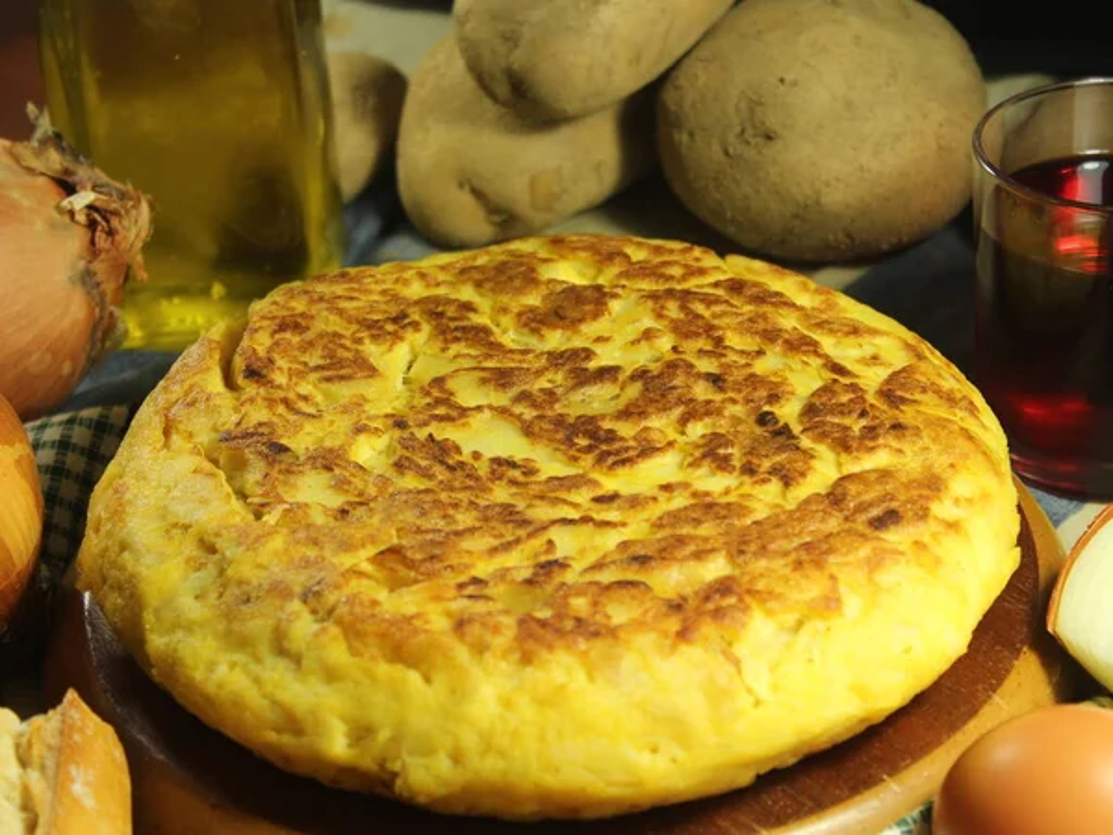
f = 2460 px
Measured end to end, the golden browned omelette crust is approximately 8.4 in.
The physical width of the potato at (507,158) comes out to 2.7 in.
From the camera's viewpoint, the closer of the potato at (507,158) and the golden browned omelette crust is the golden browned omelette crust.
